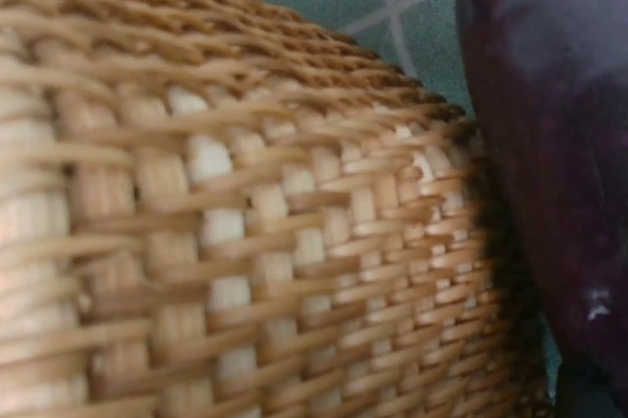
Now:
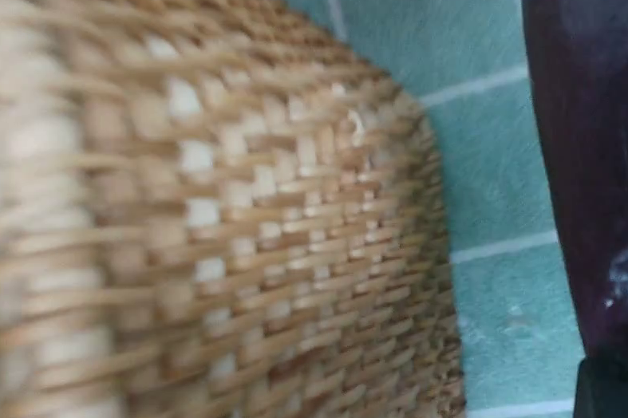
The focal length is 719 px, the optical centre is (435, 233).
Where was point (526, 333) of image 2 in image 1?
hidden
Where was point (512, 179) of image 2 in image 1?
hidden
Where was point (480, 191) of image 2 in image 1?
hidden
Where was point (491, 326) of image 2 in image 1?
hidden
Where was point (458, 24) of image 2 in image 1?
hidden
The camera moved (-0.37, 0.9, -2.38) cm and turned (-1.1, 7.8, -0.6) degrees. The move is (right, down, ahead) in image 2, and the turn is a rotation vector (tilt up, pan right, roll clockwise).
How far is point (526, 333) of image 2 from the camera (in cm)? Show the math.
Match in image 1: hidden, so can't triangulate
Depth by eye ≈ 17.7 cm
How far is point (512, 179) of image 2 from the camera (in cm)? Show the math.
Match in image 1: hidden, so can't triangulate
Depth by eye ≈ 17.8 cm
